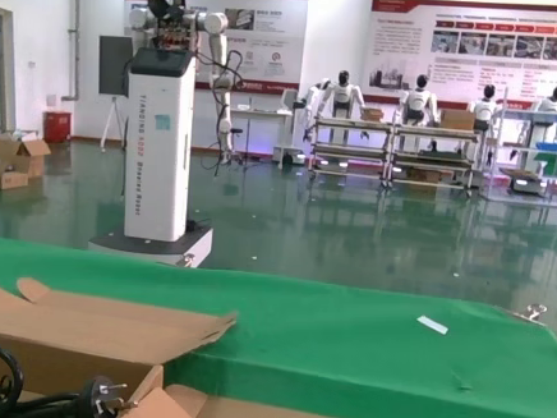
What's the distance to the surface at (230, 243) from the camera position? Roughly 3.515 m
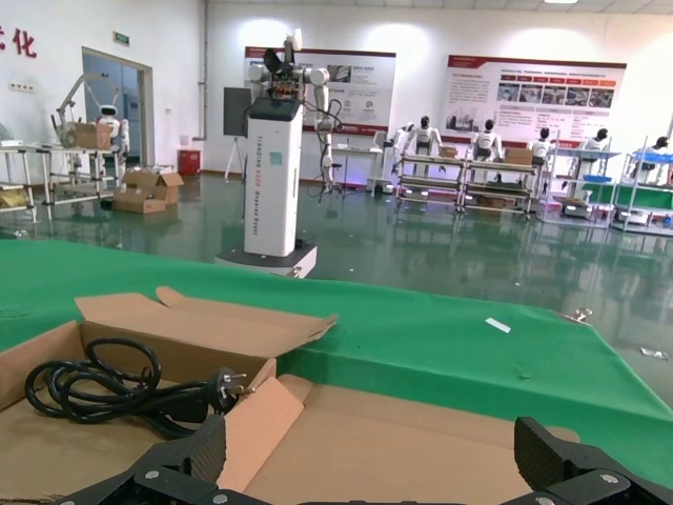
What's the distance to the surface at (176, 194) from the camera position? Roughly 5.295 m
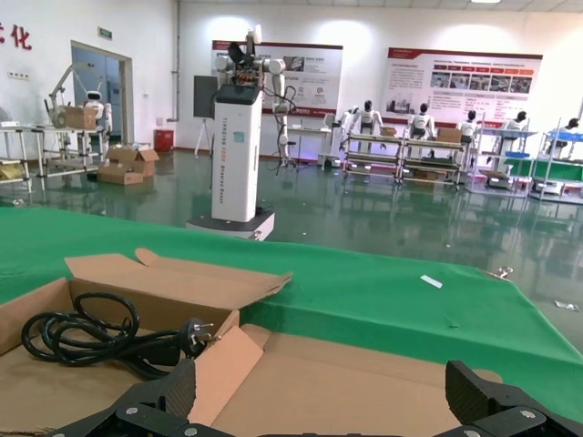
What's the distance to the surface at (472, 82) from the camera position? Roughly 5.803 m
